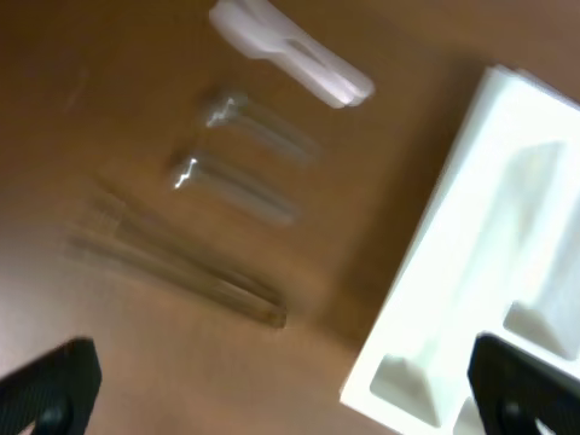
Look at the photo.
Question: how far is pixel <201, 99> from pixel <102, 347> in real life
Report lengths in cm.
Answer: About 25.1 cm.

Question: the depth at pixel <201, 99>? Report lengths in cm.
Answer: About 38.4 cm.

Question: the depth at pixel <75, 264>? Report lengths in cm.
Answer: About 36.2 cm.

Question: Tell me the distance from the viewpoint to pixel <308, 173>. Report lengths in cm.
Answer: About 38.5 cm.

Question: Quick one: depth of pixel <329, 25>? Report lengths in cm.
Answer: About 40.0 cm.

